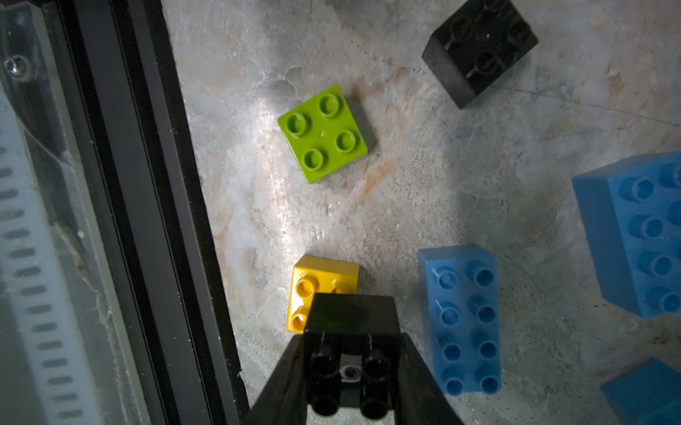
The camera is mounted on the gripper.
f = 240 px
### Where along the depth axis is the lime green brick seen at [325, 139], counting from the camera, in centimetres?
10.5 cm

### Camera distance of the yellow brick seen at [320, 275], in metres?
0.116 m

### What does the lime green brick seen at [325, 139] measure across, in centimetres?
3.0 cm

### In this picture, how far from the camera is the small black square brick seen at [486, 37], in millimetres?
98 mm

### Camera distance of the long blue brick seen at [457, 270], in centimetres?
10.9 cm

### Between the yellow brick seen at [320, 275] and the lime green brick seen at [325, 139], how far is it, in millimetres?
60 mm

